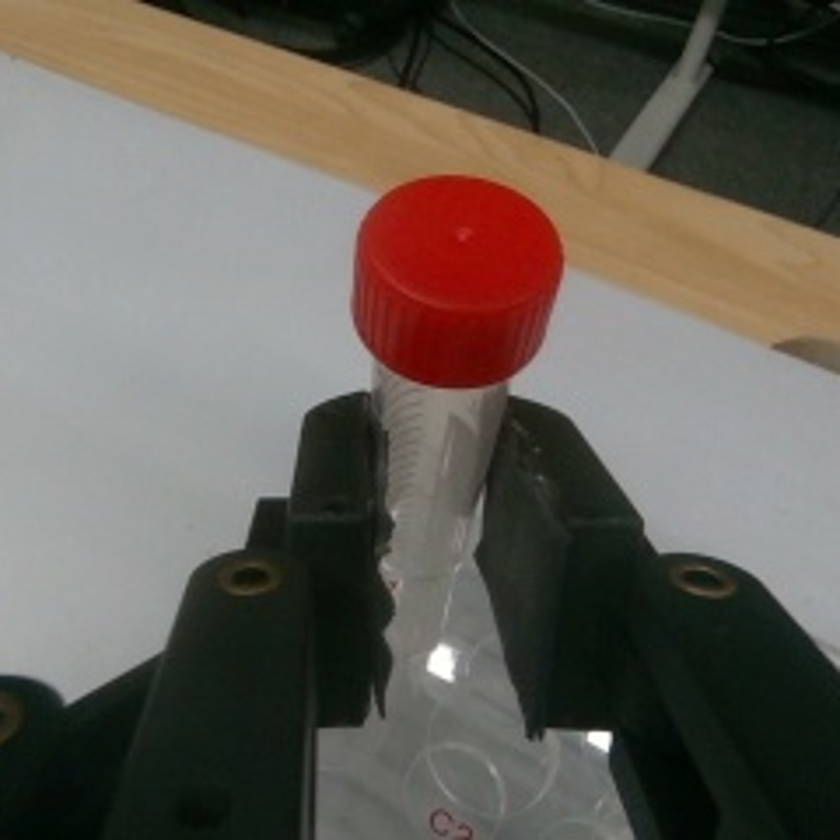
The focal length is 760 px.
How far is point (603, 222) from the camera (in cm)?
30.6
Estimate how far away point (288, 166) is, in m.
0.288
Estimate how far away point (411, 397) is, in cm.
7.4
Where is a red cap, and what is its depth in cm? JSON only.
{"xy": [456, 239], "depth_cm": 6.1}
